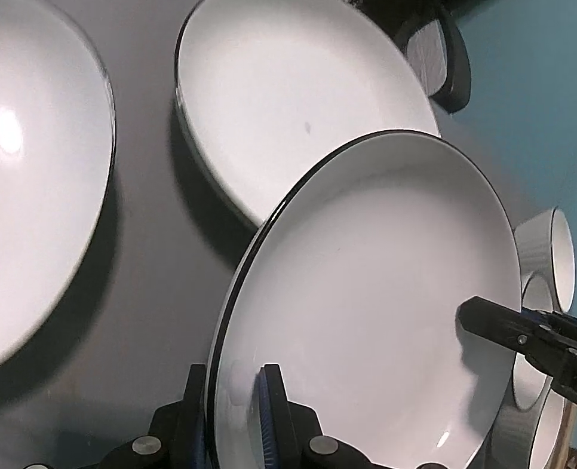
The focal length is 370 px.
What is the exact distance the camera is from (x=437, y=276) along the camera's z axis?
0.166 metres

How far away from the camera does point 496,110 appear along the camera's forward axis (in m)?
0.730

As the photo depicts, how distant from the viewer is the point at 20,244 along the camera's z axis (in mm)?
118

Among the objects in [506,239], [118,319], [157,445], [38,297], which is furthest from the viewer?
[506,239]

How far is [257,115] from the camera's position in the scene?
0.613 feet

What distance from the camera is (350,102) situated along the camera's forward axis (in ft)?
0.746

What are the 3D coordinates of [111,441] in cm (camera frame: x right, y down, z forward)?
(-7.6, 9.1, 12.8)

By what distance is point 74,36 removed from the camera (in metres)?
0.123

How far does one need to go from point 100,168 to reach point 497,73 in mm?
930

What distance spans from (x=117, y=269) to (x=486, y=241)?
178 millimetres

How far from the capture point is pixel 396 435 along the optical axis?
0.472 feet

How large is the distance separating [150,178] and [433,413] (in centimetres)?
17.7

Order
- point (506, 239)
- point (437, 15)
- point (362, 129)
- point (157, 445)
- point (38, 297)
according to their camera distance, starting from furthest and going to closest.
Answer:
point (437, 15), point (362, 129), point (506, 239), point (38, 297), point (157, 445)

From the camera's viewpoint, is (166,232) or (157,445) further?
(166,232)

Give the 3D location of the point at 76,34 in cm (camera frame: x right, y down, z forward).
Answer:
(-8.7, -9.2, 12.3)

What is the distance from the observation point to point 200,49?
152mm

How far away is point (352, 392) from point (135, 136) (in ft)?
0.487

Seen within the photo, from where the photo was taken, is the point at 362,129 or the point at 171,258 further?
the point at 362,129

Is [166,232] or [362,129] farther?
[362,129]

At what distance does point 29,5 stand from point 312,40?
16.3cm

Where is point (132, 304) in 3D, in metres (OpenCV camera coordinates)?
(-0.067, 0.030, 0.145)

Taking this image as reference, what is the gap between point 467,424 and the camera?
15.7 cm

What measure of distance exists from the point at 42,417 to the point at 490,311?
0.215 meters
